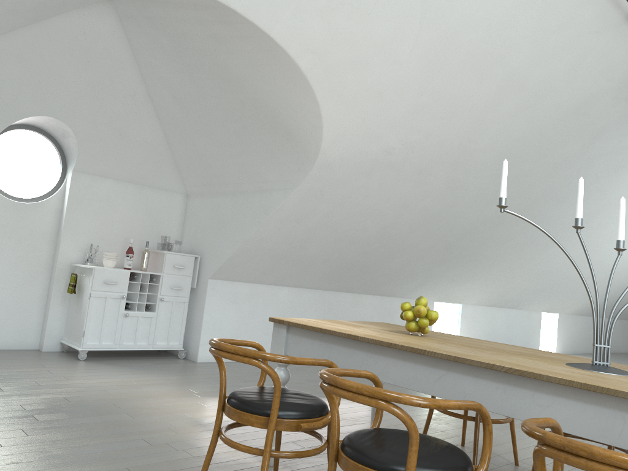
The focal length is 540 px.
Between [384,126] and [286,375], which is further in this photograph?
[384,126]

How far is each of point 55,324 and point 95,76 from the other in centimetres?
254

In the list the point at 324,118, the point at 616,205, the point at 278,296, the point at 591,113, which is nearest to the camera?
the point at 324,118

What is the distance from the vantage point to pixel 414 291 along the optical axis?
8318mm

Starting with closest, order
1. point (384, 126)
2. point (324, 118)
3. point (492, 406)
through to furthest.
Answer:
point (492, 406), point (324, 118), point (384, 126)

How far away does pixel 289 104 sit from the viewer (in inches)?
177

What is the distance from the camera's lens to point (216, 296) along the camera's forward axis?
608cm

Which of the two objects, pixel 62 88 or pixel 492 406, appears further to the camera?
pixel 62 88

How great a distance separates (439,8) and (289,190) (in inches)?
84.4

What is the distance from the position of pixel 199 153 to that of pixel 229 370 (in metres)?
2.30

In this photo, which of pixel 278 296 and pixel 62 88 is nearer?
pixel 62 88

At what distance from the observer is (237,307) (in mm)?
6271

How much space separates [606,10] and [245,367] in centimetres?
485

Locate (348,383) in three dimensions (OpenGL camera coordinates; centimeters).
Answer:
(11, -52, -172)

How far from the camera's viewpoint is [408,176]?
18.5ft

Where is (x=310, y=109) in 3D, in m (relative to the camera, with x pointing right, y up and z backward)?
(-0.03, 0.90, -4.44)

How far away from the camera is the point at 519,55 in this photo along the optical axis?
4633mm

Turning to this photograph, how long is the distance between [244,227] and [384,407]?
4.15 metres

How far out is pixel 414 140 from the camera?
514 cm

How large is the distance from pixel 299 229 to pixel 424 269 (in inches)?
106

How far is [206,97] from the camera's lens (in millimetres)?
4936

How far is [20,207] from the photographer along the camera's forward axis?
216 inches

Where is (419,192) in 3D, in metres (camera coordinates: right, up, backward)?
(1.15, 0.29, -5.95)
